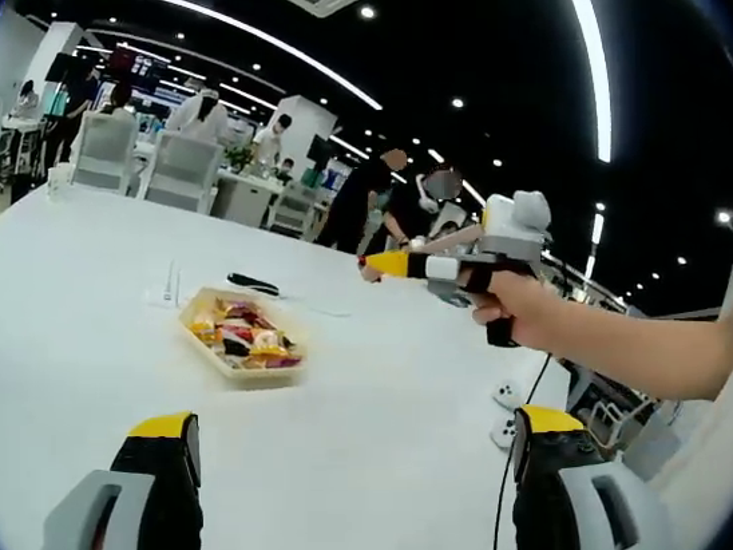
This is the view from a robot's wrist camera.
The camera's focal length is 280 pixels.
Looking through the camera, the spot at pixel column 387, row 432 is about 0.36 m away.
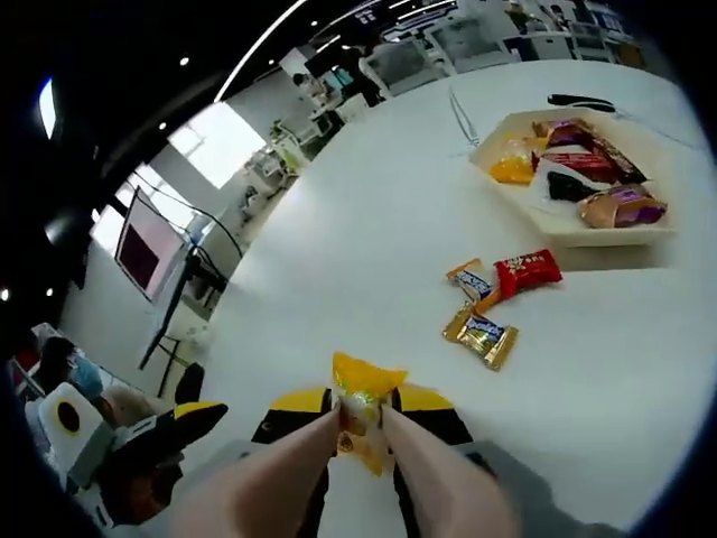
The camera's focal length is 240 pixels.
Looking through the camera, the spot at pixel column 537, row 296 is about 0.12 m away.
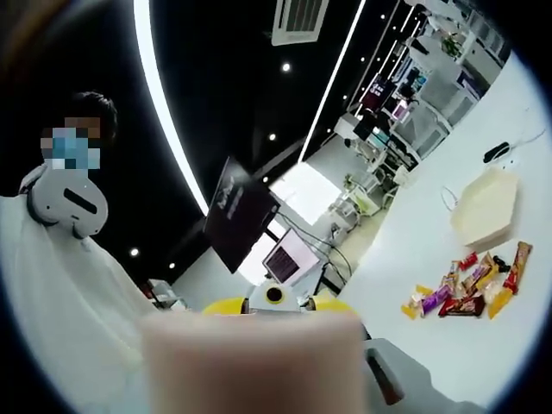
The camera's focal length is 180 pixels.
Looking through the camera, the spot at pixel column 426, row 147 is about 1.36 m away.
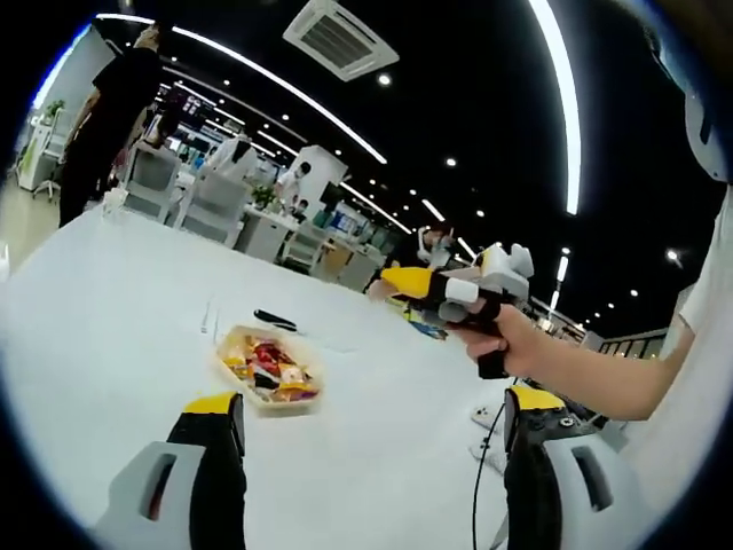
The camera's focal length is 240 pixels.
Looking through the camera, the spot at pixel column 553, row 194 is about 2.57 m away.
